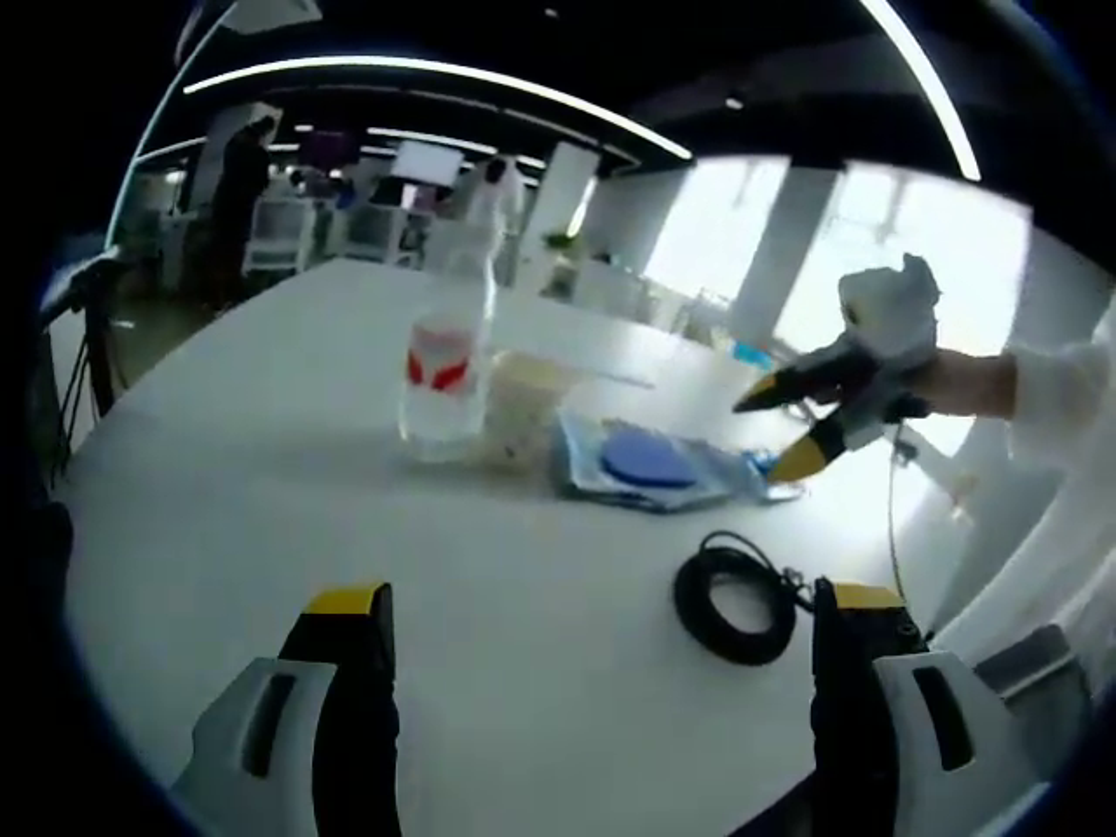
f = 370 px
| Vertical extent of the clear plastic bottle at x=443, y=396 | 15.7 cm |
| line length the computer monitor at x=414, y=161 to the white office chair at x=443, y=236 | 196.6 cm |
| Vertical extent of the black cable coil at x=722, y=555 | 1.5 cm |
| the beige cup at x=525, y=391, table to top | 7.9 cm |
